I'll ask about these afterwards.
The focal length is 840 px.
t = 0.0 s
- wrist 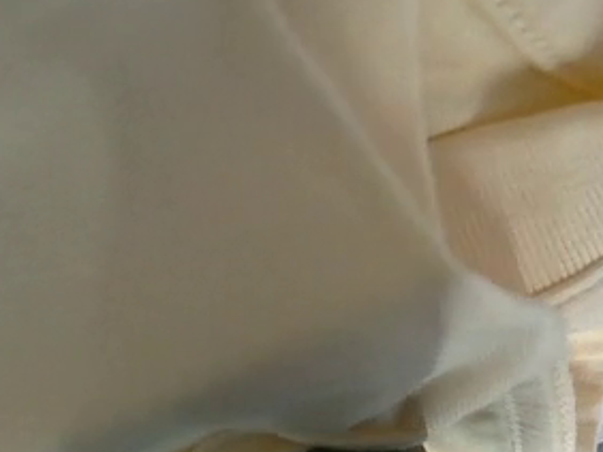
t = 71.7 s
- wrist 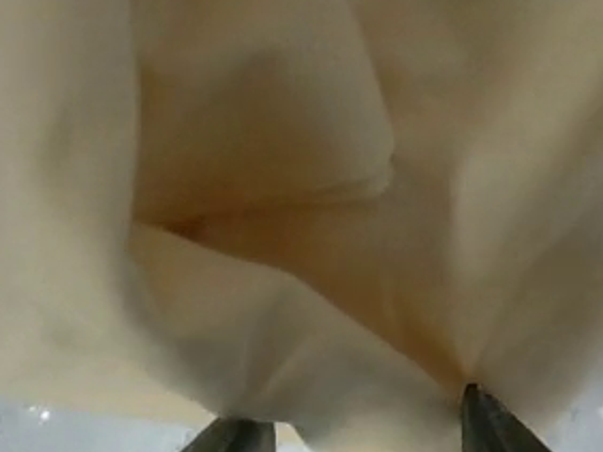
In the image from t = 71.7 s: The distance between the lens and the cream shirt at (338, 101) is 13 centimetres.
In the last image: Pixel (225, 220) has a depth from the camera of 15 centimetres.
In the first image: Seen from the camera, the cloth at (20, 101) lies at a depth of 7 centimetres.
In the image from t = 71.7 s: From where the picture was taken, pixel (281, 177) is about 14 centimetres away.
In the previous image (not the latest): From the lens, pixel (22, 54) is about 7 centimetres away.
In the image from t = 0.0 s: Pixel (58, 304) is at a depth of 9 centimetres.
